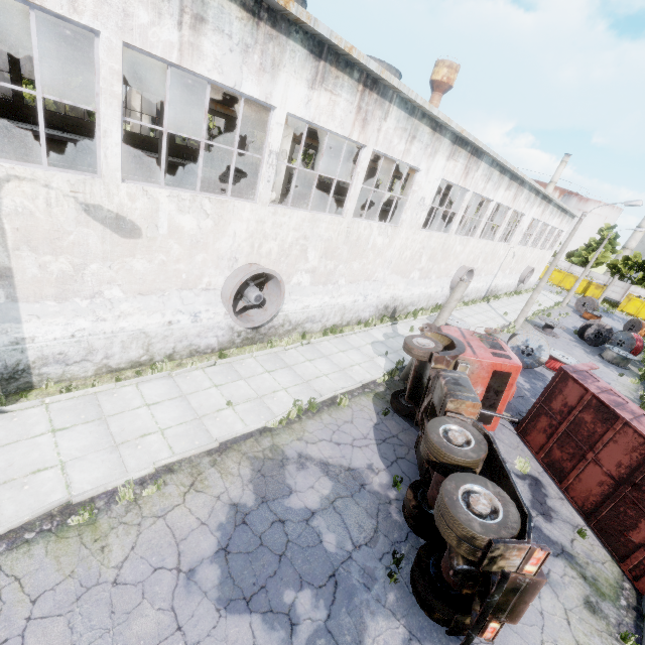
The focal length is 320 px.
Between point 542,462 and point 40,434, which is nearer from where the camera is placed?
point 40,434

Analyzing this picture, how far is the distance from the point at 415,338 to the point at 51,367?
10628 mm

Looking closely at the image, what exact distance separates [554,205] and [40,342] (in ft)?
129

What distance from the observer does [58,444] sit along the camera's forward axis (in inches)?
283

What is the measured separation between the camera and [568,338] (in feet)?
88.8

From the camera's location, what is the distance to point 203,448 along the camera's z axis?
26.2ft

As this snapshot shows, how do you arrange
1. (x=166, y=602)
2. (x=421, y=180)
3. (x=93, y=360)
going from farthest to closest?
(x=421, y=180) → (x=93, y=360) → (x=166, y=602)

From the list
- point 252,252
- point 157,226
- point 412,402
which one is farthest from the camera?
point 412,402

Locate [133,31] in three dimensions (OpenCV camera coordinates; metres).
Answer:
(-3.69, -5.68, 6.30)

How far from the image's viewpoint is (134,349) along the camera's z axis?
9.61 meters

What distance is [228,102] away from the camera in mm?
24656

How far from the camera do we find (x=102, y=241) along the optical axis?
7699 millimetres

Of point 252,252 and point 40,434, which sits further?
point 252,252

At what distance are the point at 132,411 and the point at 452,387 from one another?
27.4 ft

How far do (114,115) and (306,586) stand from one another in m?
10.2

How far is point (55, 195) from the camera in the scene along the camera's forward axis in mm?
6734

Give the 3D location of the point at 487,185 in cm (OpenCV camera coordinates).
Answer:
(1006, -834, 1969)

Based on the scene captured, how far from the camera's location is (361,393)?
39.5 ft

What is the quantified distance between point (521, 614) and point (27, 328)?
458 inches

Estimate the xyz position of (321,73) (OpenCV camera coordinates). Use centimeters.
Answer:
(-1, -715, 925)

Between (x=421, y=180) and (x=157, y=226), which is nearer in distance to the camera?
(x=157, y=226)

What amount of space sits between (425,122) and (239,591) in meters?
16.0

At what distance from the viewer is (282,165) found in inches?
516
